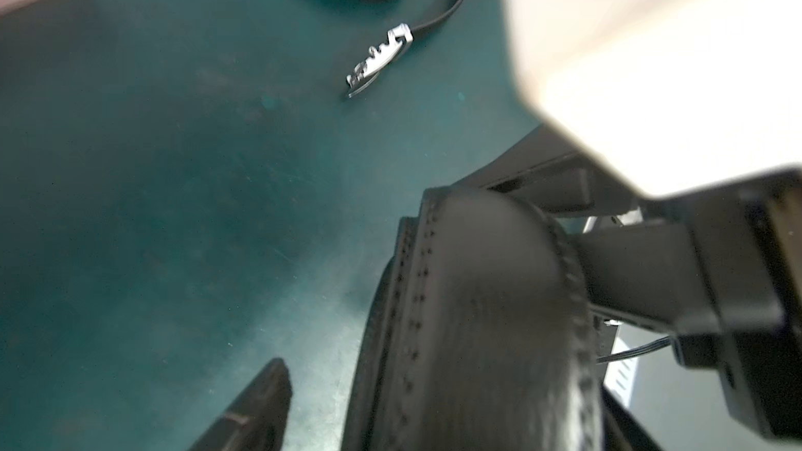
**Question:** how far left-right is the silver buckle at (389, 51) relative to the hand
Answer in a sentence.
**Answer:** For the fingers to line up with the silver buckle at (389, 51), the hand should shift 2.1 cm left.

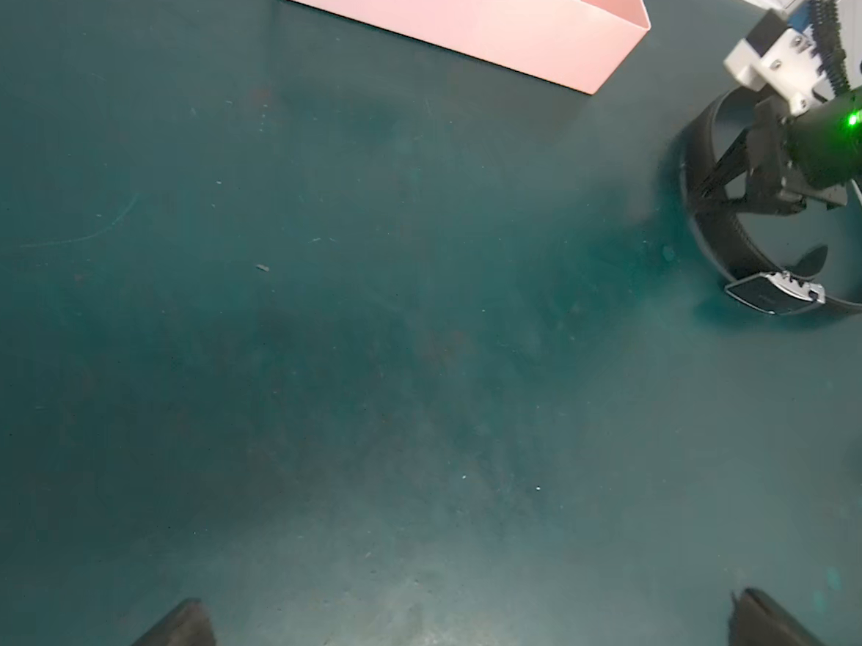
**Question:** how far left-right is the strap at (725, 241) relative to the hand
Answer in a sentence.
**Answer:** For the fingers to line up with the strap at (725, 241), the hand should shift 24.3 cm right.

